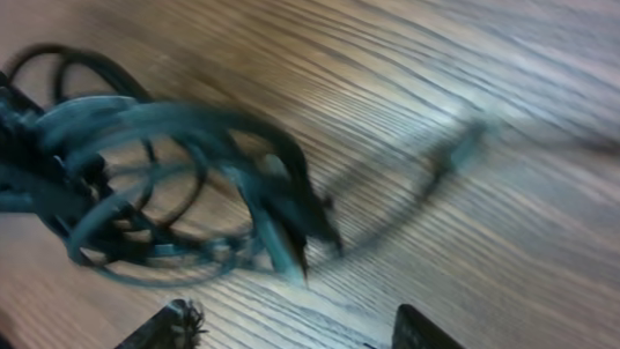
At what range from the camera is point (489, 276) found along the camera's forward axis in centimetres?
19.2

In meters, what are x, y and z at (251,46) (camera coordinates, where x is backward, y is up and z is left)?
(-0.233, 0.079, 0.036)

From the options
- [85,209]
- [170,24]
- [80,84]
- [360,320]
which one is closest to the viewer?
[85,209]

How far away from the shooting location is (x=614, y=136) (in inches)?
6.84

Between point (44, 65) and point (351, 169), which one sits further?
point (44, 65)

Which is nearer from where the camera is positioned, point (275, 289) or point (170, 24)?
point (275, 289)

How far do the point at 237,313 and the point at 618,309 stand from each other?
0.668ft

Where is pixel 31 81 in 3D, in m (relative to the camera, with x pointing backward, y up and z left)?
(-0.300, 0.076, 0.228)

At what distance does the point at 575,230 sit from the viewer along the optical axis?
0.179m

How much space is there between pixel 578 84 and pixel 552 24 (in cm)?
3.1

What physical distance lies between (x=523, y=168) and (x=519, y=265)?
0.048 metres

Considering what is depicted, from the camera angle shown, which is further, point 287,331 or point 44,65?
point 44,65

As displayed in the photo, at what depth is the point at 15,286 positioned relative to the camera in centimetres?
31.4

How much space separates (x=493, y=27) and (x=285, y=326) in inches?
7.98

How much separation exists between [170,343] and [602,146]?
0.649 ft

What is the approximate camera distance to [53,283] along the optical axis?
29.8 centimetres

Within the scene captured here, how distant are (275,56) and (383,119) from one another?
76 millimetres

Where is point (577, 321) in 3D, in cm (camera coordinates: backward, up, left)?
(-17.9, -7.1, -12.8)

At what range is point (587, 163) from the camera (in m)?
0.177

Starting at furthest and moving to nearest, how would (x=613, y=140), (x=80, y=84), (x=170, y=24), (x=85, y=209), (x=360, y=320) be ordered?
(x=80, y=84)
(x=170, y=24)
(x=360, y=320)
(x=613, y=140)
(x=85, y=209)

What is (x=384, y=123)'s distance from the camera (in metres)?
0.208

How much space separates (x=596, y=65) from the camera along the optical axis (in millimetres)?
176

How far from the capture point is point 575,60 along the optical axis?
0.178m
